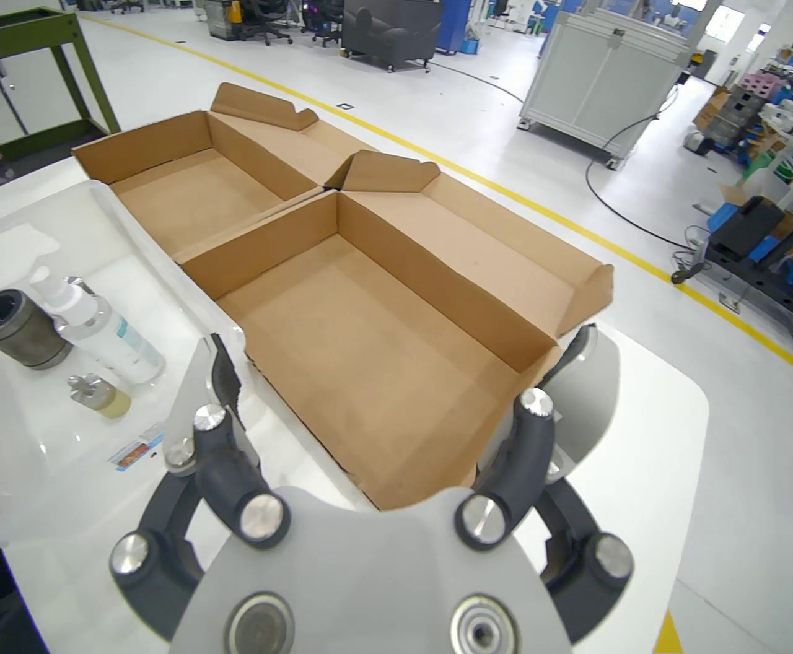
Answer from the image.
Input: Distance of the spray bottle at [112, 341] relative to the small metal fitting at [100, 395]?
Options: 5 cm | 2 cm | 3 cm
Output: 5 cm
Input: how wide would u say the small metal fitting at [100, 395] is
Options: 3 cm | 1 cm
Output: 3 cm
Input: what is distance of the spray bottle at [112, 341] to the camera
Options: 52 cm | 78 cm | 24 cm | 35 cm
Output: 24 cm
